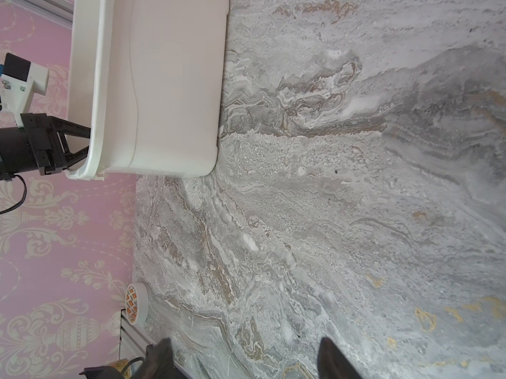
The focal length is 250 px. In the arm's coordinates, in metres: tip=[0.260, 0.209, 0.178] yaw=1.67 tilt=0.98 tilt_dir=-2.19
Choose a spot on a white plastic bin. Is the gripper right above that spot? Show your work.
White plastic bin: at (146, 67)
Going straight down, the gripper lands at: (396, 295)
Error right in the picture ≈ -0.216 m
Error up in the picture ≈ 0.238 m
Picture right, in the arm's axes = (cos(yaw), sin(yaw)) = (cos(1.67), sin(1.67)) = (-0.099, 0.995)
Picture up, in the arm's axes = (-sin(yaw), cos(yaw)) = (-0.995, -0.099)
Move = error right × picture right + error up × picture up = -0.216 × (-0.099, 0.995) + 0.238 × (-0.995, -0.099) = (-0.215, -0.238) m
New position = tip + move = (0.260, 0.209) + (-0.215, -0.238) = (0.045, -0.029) m
Distance to move = √((-0.215)² + (-0.238)²) = 0.321 m
Lined up (within 0.02 m)? 0.321 ≥ 0.02, so no
